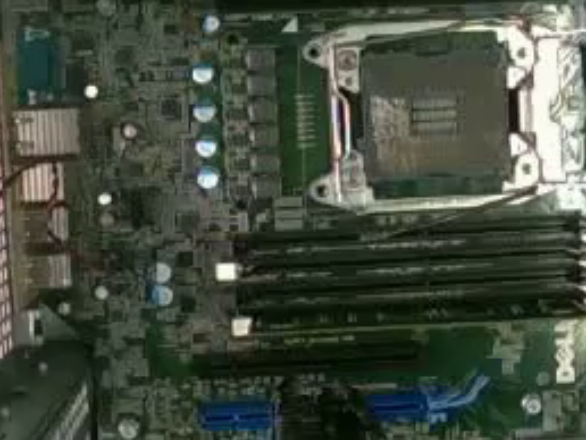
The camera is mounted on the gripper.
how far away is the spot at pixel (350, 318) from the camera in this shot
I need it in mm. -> 364mm.
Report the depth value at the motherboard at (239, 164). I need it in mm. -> 357mm.
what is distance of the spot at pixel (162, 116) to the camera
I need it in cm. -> 35.4cm.
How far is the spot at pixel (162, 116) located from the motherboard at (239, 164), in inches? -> 1.4in.
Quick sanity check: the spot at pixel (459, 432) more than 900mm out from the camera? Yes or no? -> No.
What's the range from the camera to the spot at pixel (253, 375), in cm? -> 36.5cm.
